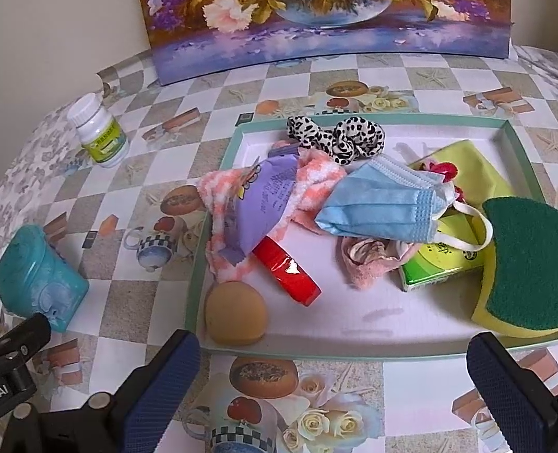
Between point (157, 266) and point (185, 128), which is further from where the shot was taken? Point (185, 128)
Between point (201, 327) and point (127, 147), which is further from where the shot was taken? Point (127, 147)
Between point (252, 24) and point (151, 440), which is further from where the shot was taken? Point (252, 24)
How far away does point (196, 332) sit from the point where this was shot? 24.4 centimetres
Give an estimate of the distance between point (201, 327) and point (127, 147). 30.5 centimetres
